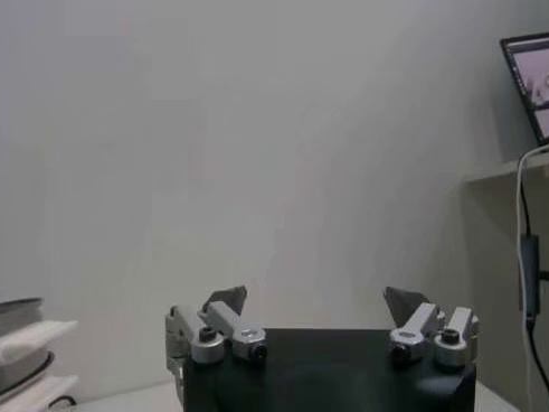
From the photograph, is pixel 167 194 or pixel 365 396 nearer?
pixel 365 396

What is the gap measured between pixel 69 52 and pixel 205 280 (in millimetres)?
518

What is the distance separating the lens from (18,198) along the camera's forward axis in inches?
28.21

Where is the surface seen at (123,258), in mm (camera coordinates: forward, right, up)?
(721, -288, -100)

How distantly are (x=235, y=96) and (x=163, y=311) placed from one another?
44.7 cm

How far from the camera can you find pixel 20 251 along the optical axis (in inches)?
28.04

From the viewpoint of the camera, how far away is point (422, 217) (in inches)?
30.04

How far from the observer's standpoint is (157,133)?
0.74 metres

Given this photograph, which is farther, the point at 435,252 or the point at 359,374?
the point at 435,252

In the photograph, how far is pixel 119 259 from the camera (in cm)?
72.0

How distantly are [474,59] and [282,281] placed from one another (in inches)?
25.66

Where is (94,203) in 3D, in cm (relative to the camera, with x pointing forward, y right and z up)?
(72.4, -34.3, 0.5)

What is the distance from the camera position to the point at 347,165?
0.76 m

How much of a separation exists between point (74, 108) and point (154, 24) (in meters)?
0.23

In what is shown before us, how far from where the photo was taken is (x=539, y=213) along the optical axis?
0.77m

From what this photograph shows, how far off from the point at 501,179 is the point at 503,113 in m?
0.17

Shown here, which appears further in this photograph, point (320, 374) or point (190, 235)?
point (190, 235)

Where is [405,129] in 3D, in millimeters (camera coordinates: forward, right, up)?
(772, 283, 165)

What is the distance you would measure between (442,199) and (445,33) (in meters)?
0.38

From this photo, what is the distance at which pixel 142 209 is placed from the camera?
2.387 ft

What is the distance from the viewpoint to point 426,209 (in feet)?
2.51
